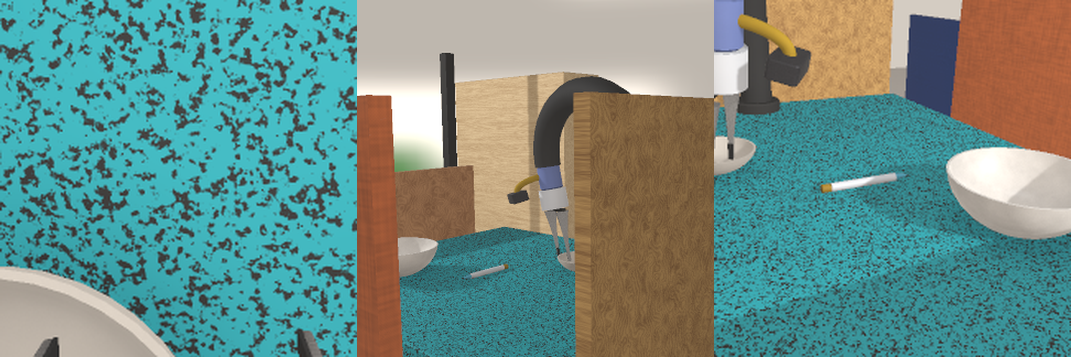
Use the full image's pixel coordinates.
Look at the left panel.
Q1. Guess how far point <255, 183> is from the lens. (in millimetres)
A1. About 152 mm.

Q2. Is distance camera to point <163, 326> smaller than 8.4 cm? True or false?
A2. false

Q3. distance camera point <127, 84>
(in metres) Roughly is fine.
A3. 0.15 m.

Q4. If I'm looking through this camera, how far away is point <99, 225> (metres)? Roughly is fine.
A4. Point <99, 225> sits about 0.16 m away.

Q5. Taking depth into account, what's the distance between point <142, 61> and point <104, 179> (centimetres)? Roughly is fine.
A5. About 4 cm apart.

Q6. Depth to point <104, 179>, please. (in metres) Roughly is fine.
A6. 0.16 m, roughly.

